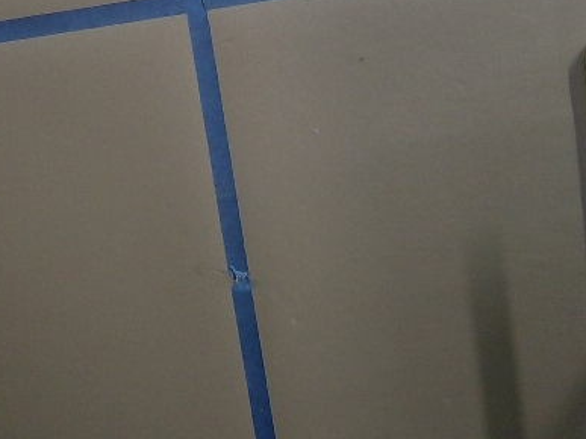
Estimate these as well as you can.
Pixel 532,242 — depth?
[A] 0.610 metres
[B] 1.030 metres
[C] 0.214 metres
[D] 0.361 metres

D

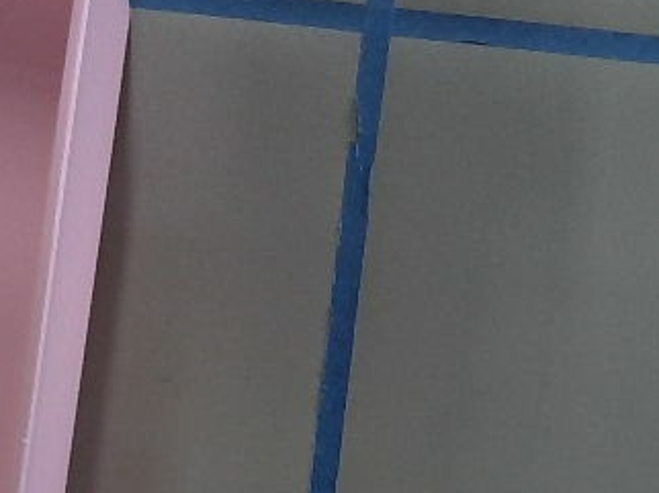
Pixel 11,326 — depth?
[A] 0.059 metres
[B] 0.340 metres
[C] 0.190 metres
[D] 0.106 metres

B

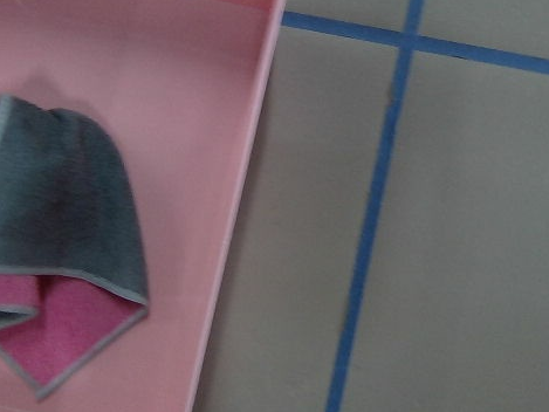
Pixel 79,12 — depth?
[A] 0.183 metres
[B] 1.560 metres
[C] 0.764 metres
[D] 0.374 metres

D

